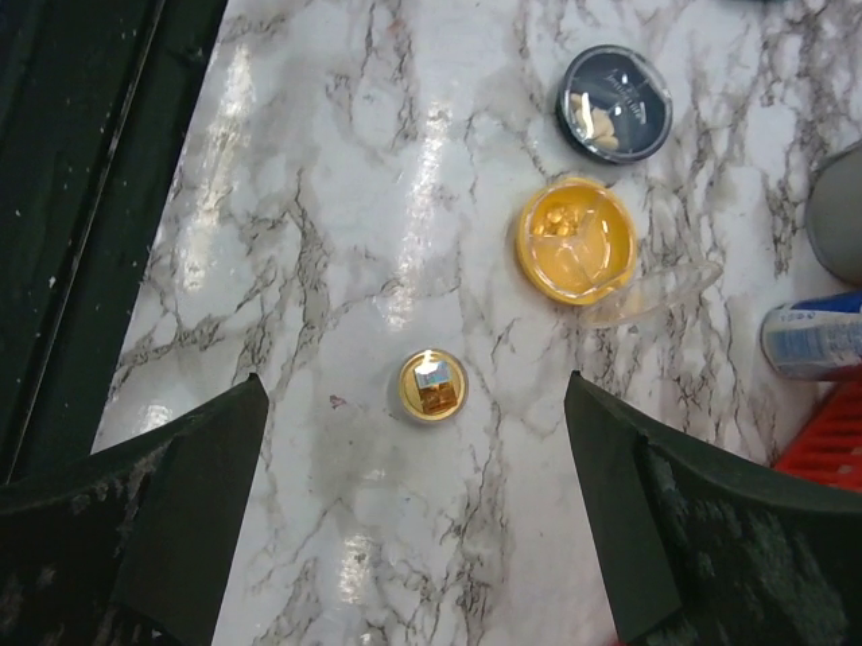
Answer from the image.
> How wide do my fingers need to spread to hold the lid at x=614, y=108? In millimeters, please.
Somewhere near 73mm.
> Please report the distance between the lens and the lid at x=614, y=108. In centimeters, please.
Estimated at 32.3cm.
